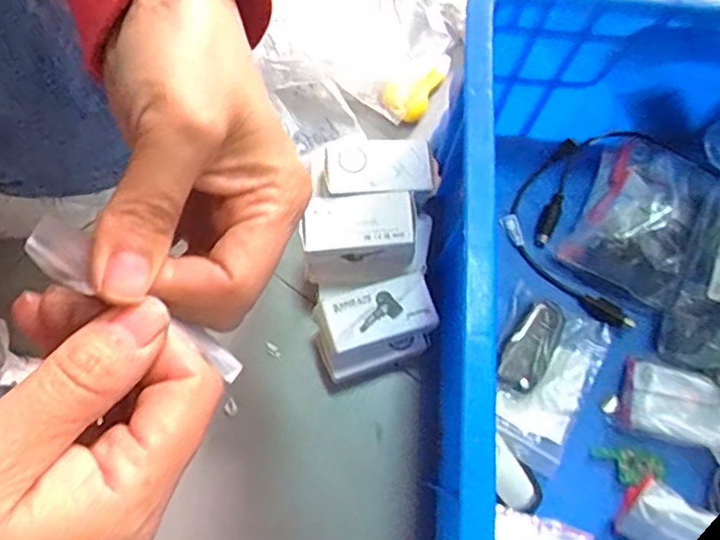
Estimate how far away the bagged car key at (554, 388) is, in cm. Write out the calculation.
Endpoints: (579, 308), (519, 460)
Physical size ~ 11.3 cm
Size in pixels = sqrt((579 - 519)**2 + (460 - 308)**2) = 163 px
Focal length ~ 590 px
Distance = focal length * physical size / size in pixels = 590 * 11.3 / 163 = 40.9 cm
